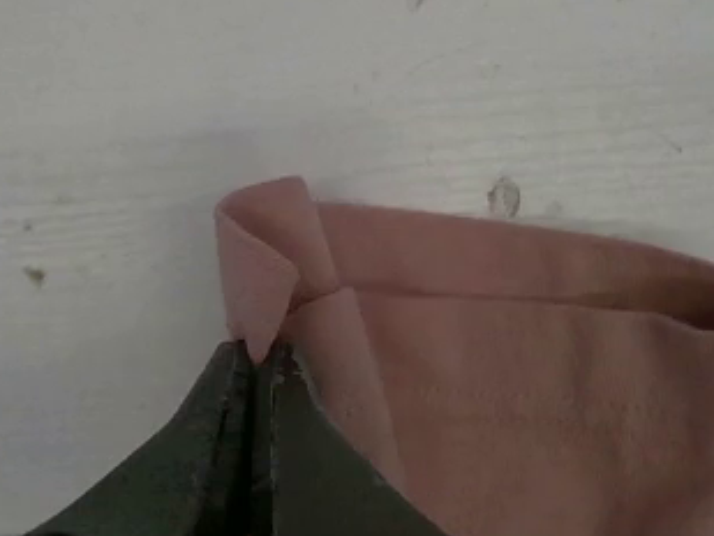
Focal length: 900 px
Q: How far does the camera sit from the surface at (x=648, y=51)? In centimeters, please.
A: 18.8
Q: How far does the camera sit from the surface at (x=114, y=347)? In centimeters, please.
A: 18.6
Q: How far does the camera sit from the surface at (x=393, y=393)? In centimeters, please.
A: 18.6
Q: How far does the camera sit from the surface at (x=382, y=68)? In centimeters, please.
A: 18.5
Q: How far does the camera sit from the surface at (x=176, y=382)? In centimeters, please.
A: 18.7
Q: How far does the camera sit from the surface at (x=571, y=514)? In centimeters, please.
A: 18.9
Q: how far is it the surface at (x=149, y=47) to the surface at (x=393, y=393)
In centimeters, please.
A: 8.7
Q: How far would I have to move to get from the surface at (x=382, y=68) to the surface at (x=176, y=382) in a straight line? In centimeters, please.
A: 7.8
